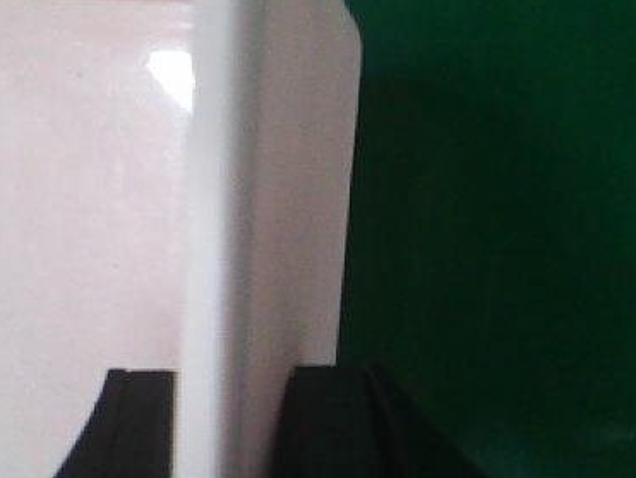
(1) Estimate depth: the surface at [618, 239]. Tell me briefly.
Solution: Depth: 0.22 metres.
(2) Find the distance between the surface at [112, 101] and the camera. Tell me briefly.
Solution: It's 0.20 metres away.
(3) depth of the surface at [376, 343]
Tell me briefly.
Solution: Somewhere near 0.22 metres.
